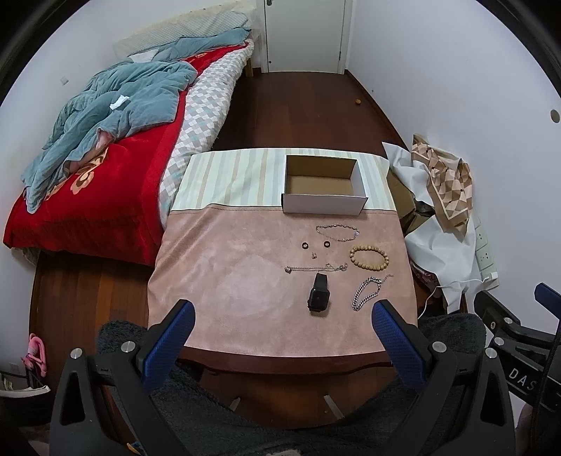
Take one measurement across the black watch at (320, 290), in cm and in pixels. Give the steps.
Real span ≈ 7.1 cm
Edges: (314, 312), (326, 275)
Span in pixels = sqrt((326 - 314)^2 + (312 - 275)^2) = 39 px
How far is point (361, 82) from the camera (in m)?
1.592
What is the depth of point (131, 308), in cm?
79.9
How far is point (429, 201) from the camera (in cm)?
78.3
